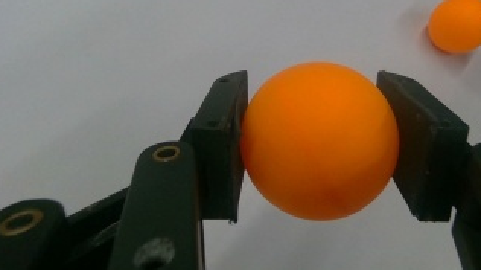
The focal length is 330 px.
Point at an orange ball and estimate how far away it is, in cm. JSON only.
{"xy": [320, 139], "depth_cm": 8.0}
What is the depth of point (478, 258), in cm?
6.7
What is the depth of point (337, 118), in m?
0.08
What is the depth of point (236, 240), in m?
0.16
